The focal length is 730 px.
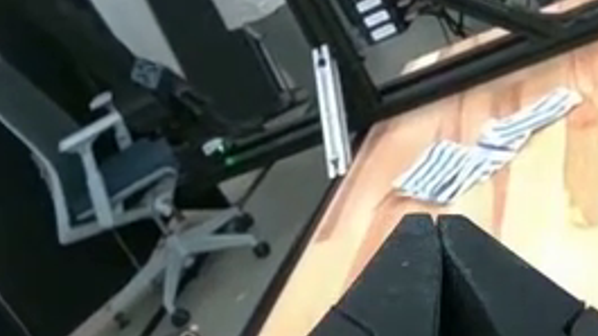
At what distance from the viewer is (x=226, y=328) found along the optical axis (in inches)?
105.29

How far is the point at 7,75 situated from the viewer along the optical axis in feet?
10.106

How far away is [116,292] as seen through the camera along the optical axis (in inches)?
133.10

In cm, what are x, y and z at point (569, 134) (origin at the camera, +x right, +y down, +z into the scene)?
(21.6, -2.7, 56.7)

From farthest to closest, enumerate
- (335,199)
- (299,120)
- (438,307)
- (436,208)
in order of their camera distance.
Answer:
(299,120), (335,199), (436,208), (438,307)

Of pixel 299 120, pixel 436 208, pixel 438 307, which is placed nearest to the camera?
pixel 438 307

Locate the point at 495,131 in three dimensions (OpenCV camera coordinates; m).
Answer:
(0.175, -0.032, 0.639)

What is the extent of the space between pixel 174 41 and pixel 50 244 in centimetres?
120.3

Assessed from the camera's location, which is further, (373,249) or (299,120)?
(299,120)

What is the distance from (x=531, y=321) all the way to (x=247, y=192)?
3627 mm

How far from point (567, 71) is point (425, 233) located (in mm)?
648

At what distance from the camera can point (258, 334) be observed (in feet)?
1.824

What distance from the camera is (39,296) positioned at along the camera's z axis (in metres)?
3.089

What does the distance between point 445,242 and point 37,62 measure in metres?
3.455

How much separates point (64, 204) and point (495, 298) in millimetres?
2897

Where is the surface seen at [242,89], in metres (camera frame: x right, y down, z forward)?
(-0.279, -0.408, 3.814)

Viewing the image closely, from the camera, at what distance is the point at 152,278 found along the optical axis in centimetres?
340.2

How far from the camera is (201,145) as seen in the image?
0.985m

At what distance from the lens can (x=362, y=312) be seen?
74mm

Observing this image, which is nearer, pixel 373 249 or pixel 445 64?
pixel 373 249

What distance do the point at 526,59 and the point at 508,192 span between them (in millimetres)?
272

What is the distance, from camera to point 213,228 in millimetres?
3285

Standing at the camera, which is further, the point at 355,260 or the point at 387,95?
the point at 387,95
